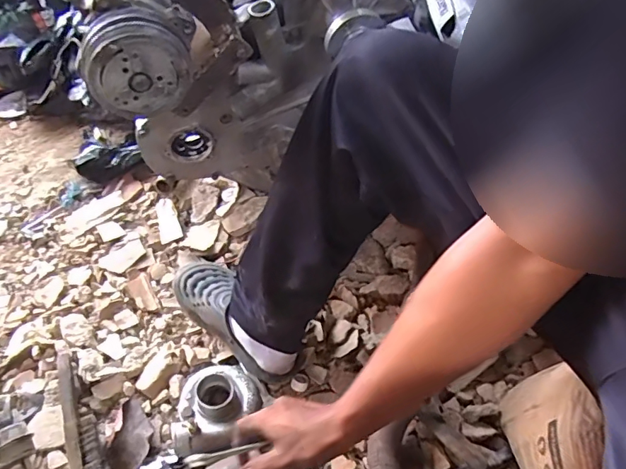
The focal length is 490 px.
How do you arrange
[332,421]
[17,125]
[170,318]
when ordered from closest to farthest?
[332,421] < [170,318] < [17,125]

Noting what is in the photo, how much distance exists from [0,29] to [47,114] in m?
0.277

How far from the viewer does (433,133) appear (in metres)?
0.512

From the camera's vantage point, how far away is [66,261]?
971mm

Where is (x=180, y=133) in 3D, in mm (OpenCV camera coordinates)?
(-213, -161, 768)

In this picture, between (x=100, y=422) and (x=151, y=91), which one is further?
(x=100, y=422)

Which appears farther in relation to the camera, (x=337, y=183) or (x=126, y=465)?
(x=126, y=465)

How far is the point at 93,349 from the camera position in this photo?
31.96 inches

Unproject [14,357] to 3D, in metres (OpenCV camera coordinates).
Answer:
(-0.515, 0.213, 0.781)

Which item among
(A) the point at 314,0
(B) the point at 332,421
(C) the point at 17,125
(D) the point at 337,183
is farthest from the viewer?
(C) the point at 17,125

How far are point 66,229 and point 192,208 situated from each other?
278 millimetres

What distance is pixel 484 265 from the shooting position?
1.378 ft

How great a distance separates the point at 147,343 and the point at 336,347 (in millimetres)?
336

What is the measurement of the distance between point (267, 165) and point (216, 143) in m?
0.123

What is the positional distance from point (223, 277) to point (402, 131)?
1.480 feet

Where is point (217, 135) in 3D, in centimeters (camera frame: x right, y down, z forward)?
(-15.9, -16.3, 80.2)

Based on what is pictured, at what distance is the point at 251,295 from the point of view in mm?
715

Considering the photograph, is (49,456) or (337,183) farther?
(49,456)

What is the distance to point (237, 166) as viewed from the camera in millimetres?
884

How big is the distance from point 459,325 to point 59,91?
1260 mm

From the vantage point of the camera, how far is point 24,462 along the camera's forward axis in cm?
66.5

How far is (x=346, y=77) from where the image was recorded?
1.704 ft

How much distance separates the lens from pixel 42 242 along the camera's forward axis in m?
1.002
